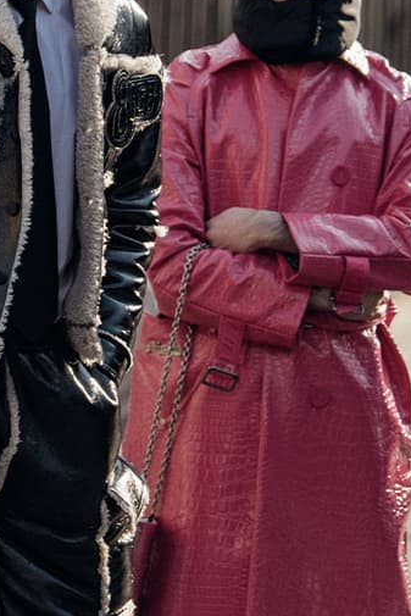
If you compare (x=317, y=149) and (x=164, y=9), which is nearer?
(x=317, y=149)

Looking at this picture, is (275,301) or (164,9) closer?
(275,301)

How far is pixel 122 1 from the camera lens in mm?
8154

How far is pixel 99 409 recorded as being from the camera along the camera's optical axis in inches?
312

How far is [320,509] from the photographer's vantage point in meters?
9.02

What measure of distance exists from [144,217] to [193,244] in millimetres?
756

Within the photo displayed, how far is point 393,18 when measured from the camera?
30.6 meters

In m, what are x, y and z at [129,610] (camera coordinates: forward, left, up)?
(8.11, 0.13, -0.51)

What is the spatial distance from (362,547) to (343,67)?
908mm

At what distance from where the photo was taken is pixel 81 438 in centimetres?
787

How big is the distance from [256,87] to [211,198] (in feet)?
0.78

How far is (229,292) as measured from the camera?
351 inches

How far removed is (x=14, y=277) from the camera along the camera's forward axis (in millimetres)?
7691

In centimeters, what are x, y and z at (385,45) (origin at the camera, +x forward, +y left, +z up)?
(3061, -114, 166)

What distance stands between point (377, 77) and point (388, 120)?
0.09 meters

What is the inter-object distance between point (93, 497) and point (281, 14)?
4.64 ft

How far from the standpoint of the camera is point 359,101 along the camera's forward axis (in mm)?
9106

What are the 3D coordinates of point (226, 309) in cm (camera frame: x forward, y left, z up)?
(895, -4, 0)

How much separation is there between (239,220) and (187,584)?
694 mm

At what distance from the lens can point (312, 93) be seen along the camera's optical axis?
9046mm
